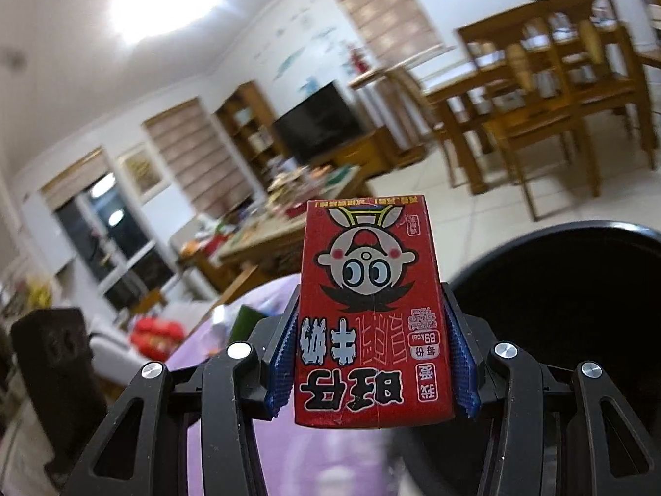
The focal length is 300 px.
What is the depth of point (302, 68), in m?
3.668
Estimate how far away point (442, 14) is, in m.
2.709
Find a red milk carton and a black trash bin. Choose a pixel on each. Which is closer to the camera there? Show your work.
Red milk carton: at (372, 315), depth: about 9.9 cm
Black trash bin: at (612, 310), depth: about 24.9 cm
Comparison: 9.9 < 24.9
Closer to the camera: red milk carton
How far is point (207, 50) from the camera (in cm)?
340.5
